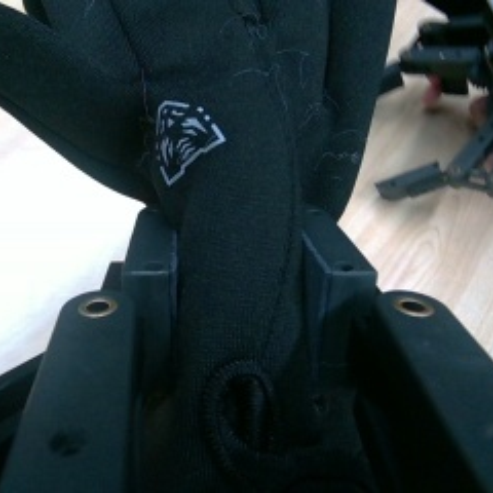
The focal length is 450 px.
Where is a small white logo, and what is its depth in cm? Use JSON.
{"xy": [187, 132], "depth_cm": 9.5}
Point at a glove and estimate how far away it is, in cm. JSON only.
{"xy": [200, 99], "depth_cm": 9.5}
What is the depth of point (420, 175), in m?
0.29
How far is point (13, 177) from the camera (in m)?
0.28
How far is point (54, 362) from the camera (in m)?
0.06
